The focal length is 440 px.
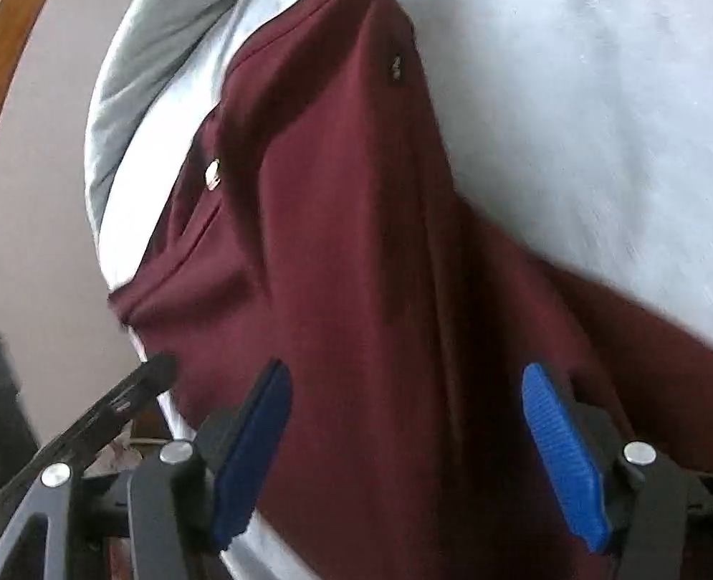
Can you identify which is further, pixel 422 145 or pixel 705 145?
pixel 422 145

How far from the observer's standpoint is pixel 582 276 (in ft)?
0.504

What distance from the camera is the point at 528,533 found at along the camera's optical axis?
0.143 m

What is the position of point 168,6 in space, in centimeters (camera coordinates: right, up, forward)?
(-23.1, 32.2, 40.3)

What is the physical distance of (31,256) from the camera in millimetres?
950

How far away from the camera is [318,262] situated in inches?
8.02

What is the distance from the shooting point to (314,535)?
20.8cm

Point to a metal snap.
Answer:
[214,176]

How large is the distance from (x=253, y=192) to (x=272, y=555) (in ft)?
0.784

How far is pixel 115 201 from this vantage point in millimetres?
552

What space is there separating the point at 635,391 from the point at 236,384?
227mm

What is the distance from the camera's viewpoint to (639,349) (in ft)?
0.431

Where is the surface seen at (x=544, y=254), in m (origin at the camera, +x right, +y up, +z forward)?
(0.077, 0.014, 0.169)

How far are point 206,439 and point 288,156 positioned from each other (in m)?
0.184

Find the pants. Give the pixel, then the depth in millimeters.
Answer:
(347, 234), 194 millimeters

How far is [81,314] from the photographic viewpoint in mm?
1100

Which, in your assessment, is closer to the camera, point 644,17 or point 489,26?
point 644,17

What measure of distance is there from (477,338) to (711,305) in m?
0.092

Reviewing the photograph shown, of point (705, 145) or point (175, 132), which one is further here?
point (175, 132)
